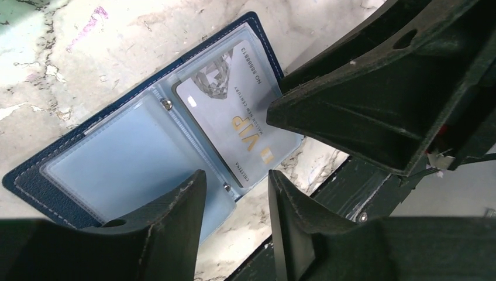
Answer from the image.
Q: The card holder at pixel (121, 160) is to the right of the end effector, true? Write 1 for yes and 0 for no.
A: 0
